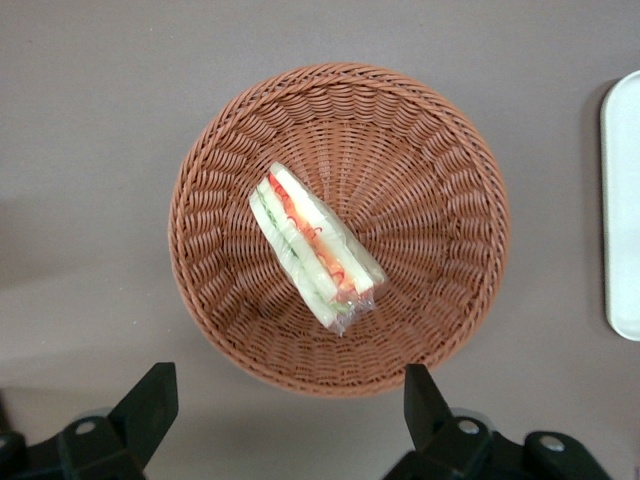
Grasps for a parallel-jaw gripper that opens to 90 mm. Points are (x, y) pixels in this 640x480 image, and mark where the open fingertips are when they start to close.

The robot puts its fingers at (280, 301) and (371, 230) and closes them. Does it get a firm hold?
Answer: Yes

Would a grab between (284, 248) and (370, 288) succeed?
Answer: No

